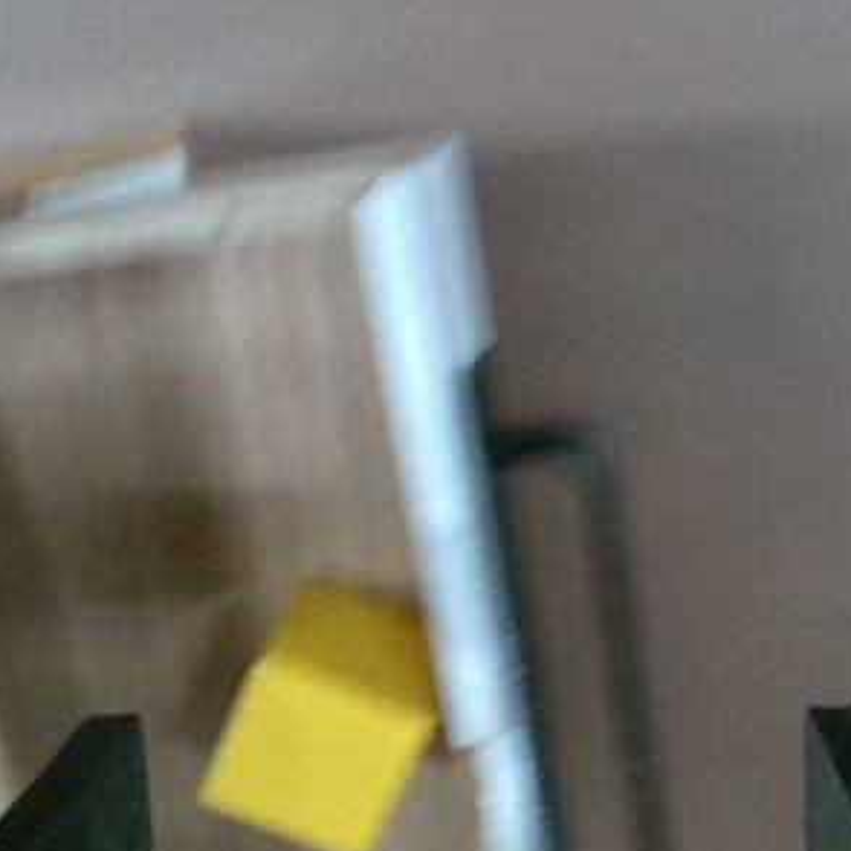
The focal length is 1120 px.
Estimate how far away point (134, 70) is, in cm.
44.4
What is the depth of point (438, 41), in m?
0.43
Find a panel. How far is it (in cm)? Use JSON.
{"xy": [432, 377], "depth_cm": 26.8}
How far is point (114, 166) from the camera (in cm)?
40.4
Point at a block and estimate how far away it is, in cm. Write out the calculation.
Pixel: (322, 725)
Edges: (243, 678), (427, 754)
Span in the image = √((427 - 243)² + (754 - 678)²) = 199 px
True span ≈ 6.0 cm
Depth = focal length × true span / span in the image = 1120 × 6.0 / 199 = 33.8 cm
